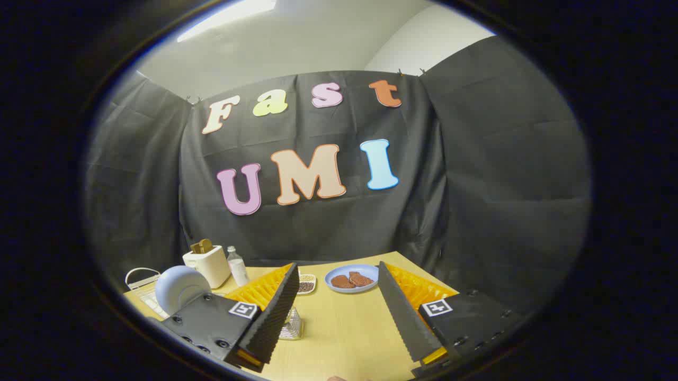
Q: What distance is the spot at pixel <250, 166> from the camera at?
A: About 88.8 centimeters.
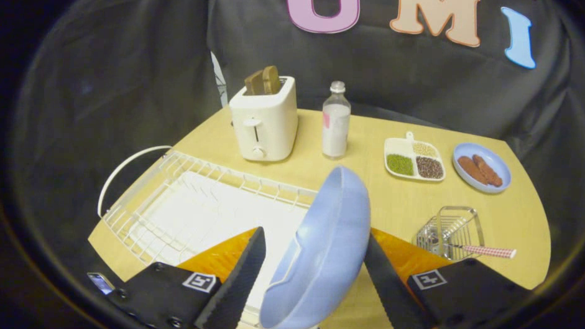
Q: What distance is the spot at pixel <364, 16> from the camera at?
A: About 49.6 centimeters.
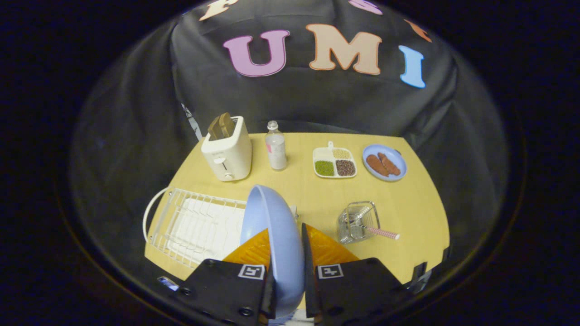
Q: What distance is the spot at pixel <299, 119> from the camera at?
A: About 80.0 centimeters.
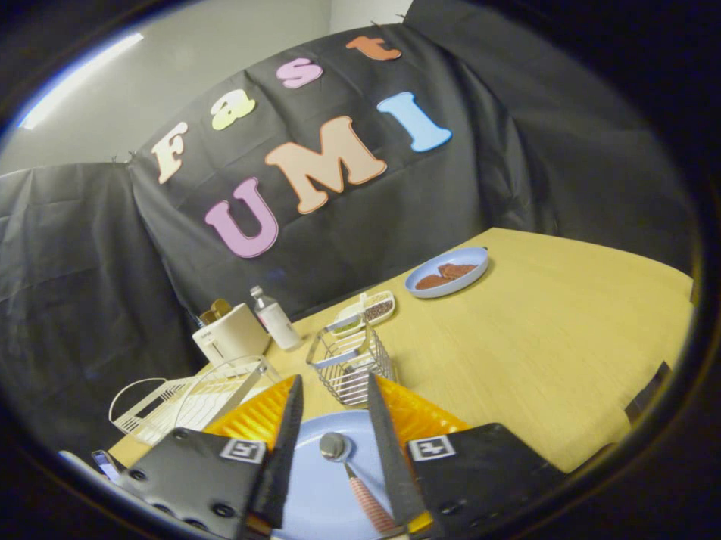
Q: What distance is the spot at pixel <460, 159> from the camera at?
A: About 71.7 centimeters.
